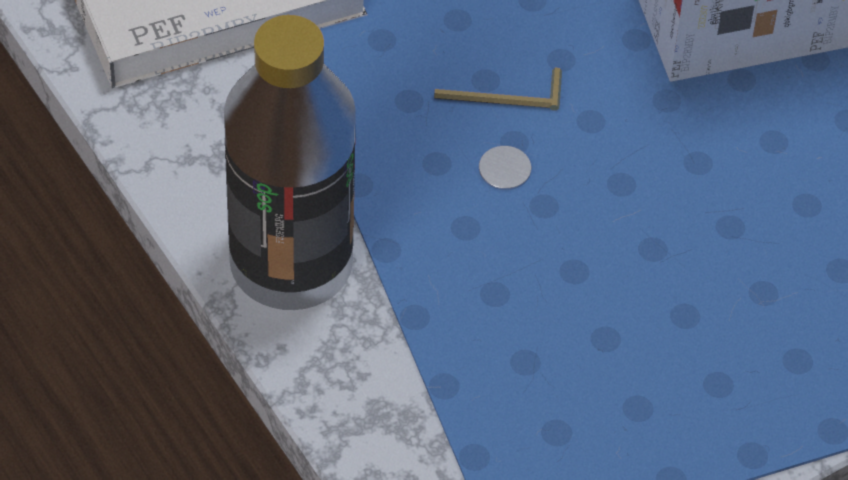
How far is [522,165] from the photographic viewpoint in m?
1.50

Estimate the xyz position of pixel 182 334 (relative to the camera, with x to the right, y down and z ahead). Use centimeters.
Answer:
(-16.8, 6.6, 217.5)

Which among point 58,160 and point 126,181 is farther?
point 58,160

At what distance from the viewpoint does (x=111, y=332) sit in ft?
7.13

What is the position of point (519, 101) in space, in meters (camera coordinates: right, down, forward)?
(0.047, -0.067, 1.525)

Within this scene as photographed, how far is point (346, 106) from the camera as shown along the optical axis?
54.13 inches

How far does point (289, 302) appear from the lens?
1.45m

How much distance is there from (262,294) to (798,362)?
0.821 feet

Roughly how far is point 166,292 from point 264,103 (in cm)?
85.3

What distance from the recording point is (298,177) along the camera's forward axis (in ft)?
4.51

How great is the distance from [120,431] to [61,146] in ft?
0.81

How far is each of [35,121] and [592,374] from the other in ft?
3.02

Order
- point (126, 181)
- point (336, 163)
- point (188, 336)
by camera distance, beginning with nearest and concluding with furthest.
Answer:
point (336, 163) → point (126, 181) → point (188, 336)

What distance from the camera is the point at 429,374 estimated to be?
1438 mm

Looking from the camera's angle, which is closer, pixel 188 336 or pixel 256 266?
pixel 256 266

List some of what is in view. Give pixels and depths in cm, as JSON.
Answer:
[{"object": "coin", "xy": [505, 167], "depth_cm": 150.4}, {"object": "bottle", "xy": [290, 170], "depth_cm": 136.9}]

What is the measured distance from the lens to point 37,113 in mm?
2280

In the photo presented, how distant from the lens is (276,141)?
1360 millimetres
